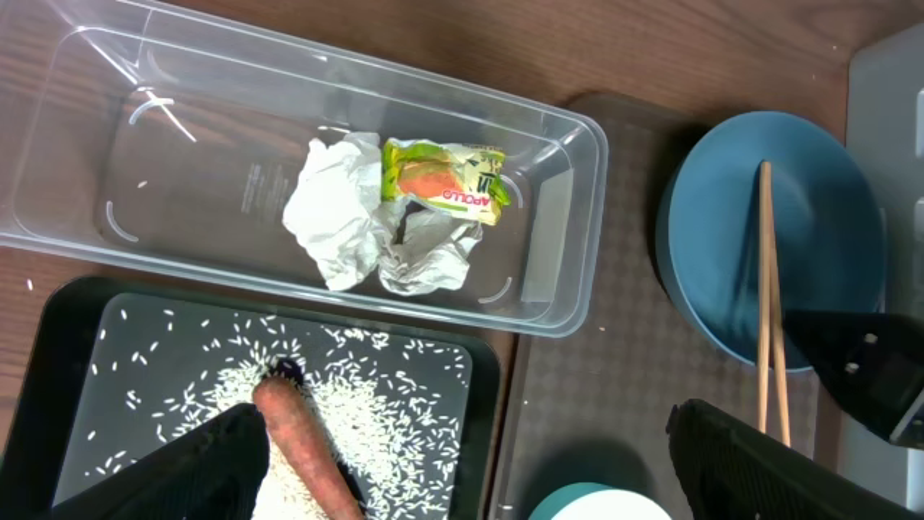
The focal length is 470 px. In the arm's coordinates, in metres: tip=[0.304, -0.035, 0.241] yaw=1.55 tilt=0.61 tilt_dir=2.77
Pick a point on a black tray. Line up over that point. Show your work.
Black tray: at (46, 412)
Where the gripper would land: (383, 344)
Offset right in the image ~ -0.199 m
Offset up in the image ~ -0.039 m
Image right, in the arm's axes = (cos(yaw), sin(yaw)) = (cos(1.55), sin(1.55)) = (0.021, 1.000)
Image up, in the arm's axes = (-sin(yaw), cos(yaw)) = (-1.000, 0.021)
Move = offset right * image right + offset up * image up = -0.199 * (0.021, 1.000) + (-0.039) * (-1.000, 0.021) = (0.035, -0.200) m
Target = tip + move = (0.304, -0.035) + (0.035, -0.200) = (0.339, -0.235) m
Distance to move = sqrt(0.035**2 + (-0.200)**2) = 0.203 m
Lined up already (within 0.02 m)? 0.203 >= 0.02, so no
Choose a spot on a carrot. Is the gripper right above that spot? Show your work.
Carrot: at (296, 432)
Where the gripper would land: (383, 344)
Offset right in the image ~ -0.054 m
Offset up in the image ~ -0.053 m
Image right, in the arm's axes = (cos(yaw), sin(yaw)) = (cos(1.55), sin(1.55)) = (0.021, 1.000)
Image up, in the arm's axes = (-sin(yaw), cos(yaw)) = (-1.000, 0.021)
Move = offset right * image right + offset up * image up = -0.054 * (0.021, 1.000) + (-0.053) * (-1.000, 0.021) = (0.052, -0.055) m
Target = tip + move = (0.304, -0.035) + (0.052, -0.055) = (0.356, -0.090) m
Distance to move = sqrt(0.052**2 + (-0.055)**2) = 0.076 m
Lined up (within 0.02 m)? 0.076 >= 0.02, so no
